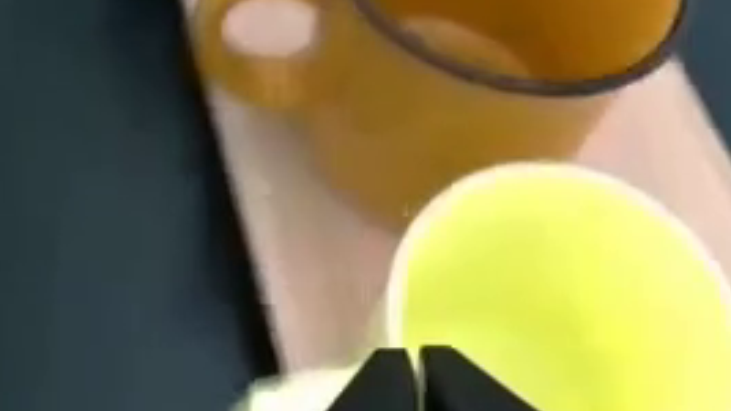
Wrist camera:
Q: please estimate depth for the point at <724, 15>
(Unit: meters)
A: 0.470 meters
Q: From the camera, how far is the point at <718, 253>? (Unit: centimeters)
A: 33.6 centimeters
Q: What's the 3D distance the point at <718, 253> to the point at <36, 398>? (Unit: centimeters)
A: 25.3 centimeters
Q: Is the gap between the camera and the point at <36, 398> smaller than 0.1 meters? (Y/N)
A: N
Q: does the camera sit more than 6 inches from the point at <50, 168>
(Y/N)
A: Y
